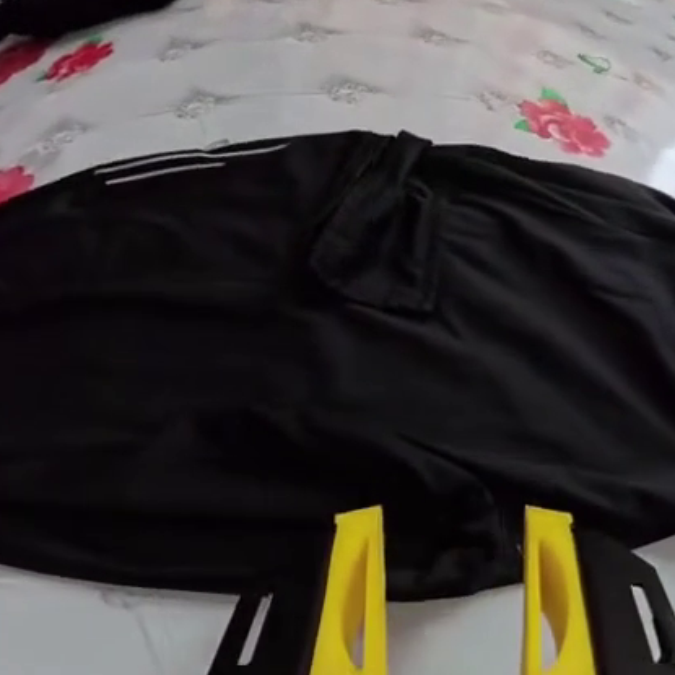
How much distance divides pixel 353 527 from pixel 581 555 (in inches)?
2.12

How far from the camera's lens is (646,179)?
0.956 ft

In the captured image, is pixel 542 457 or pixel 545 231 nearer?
pixel 542 457

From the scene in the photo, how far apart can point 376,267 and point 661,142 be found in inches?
11.48

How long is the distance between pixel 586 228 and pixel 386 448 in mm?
180

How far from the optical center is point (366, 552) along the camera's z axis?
93mm

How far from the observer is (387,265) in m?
0.228

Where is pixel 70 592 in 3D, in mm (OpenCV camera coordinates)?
(-120, 94, 160)

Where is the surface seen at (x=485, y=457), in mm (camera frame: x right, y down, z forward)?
(61, 47, 178)

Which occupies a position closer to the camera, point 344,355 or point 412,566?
point 412,566

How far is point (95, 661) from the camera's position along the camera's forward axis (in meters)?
0.146

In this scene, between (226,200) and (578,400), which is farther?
(226,200)

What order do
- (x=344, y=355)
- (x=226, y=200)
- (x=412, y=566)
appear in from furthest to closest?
1. (x=226, y=200)
2. (x=344, y=355)
3. (x=412, y=566)

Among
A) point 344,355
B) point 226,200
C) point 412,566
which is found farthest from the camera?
point 226,200

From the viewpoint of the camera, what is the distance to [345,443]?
0.581 feet

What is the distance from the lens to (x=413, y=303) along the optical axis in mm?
214

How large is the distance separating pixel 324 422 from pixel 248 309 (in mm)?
66

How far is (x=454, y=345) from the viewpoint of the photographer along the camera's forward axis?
20.4 centimetres

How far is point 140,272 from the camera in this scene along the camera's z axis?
22.5 centimetres

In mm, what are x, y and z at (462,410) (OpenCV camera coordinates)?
(54, 30, 192)

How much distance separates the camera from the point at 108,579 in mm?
161

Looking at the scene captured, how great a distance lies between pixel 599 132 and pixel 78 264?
34.9 centimetres

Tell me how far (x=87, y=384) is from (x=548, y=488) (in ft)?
0.693
